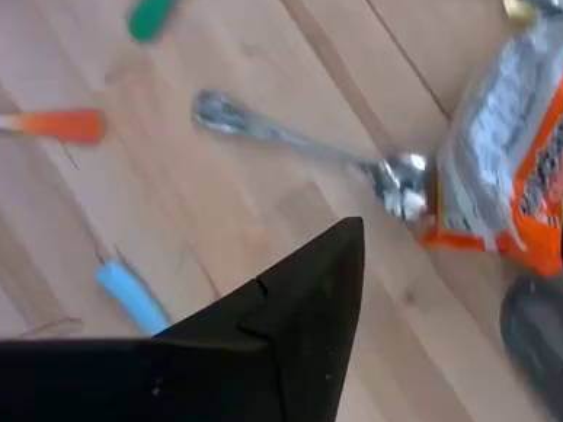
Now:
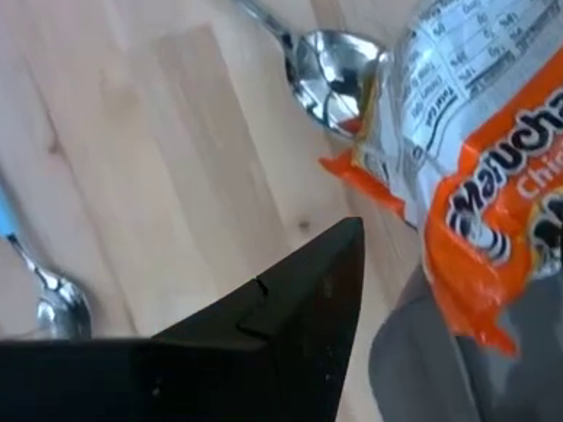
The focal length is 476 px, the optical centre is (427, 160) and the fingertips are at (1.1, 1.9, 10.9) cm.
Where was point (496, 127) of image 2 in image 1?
[527, 164]
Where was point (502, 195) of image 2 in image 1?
[544, 199]
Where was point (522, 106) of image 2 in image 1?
[540, 148]
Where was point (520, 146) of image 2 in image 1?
[542, 172]
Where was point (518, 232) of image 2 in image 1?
out of view
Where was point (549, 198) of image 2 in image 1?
out of view
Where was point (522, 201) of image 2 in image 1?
[556, 199]
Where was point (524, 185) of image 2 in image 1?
[553, 191]
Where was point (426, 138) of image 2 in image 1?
[495, 180]
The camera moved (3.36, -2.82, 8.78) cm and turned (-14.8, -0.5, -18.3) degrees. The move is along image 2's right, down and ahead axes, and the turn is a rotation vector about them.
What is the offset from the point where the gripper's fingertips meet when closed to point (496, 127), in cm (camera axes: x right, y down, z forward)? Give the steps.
In image 1: (527, 164)
Lens distortion: small
With the camera's turn undone = (527, 164) rotated by (14.8, 0.5, 18.3) degrees = (547, 74)
Disparity in y = 74 - 127 = -53 px
Pixels from centre = 74 - 160 = -86 px
Depth = (focal length * move down - pixels from centre * move ahead) / disparity = (476 * (-2.82) - (-86) * 8.78) / (-53) = (-1342.32 - (-755.08)) / (-53) = -587.24 / (-53) = 11.1 cm
Right of the camera = (x - centre x) * depth / focal length = (496 - 427) * 11.1 / 476 = 1.6 cm
Down from the camera = (y - centre y) * depth / focal length = (127 - 160) * 11.1 / 476 = -0.8 cm
Offset = (right, down, depth) - fingertips = (1.6, -0.8, 11.1) - (1.1, 1.9, 10.9) = (0.5, -2.7, 0.2) cm
Would closing now pinch that exact spot? no
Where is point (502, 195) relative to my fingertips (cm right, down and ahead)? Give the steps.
In image 1: (544, 199)
Lens distortion: small
With the camera's turn undone = (544, 199) rotated by (14.8, 0.5, 18.3) degrees = (550, 113)
Disparity in y = 113 - 195 = -82 px
Pixels from centre = 113 - 160 = -47 px
Depth = (focal length * move down - pixels from centre * move ahead) / disparity = (476 * (-2.82) - (-47) * 8.78) / (-82) = (-1342.32 - (-412.66)) / (-82) = -929.66 / (-82) = 11.3 cm
Right of the camera = (x - centre x) * depth / focal length = (502 - 427) * 11.3 / 476 = 1.8 cm
Down from the camera = (y - centre y) * depth / focal length = (195 - 160) * 11.3 / 476 = 0.8 cm
Offset = (right, down, depth) - fingertips = (1.8, 0.8, 11.3) - (1.1, 1.9, 10.9) = (0.7, -1.1, 0.4) cm
Would closing now pinch that exact spot? maybe
